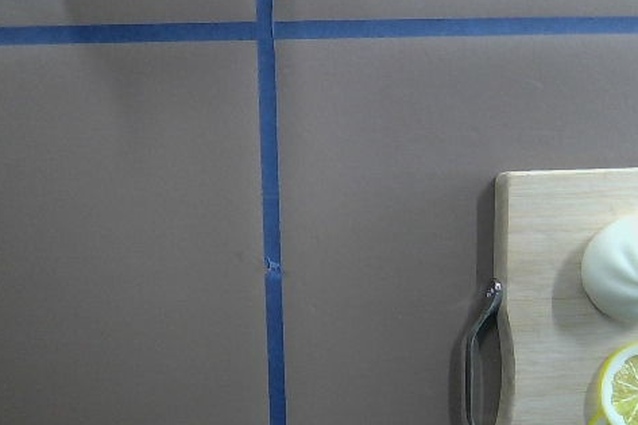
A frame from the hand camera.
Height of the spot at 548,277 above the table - 15 millimetres
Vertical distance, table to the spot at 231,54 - 0 millimetres
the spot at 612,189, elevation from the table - 16 millimetres
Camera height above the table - 368 millimetres
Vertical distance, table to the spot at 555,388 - 16 millimetres
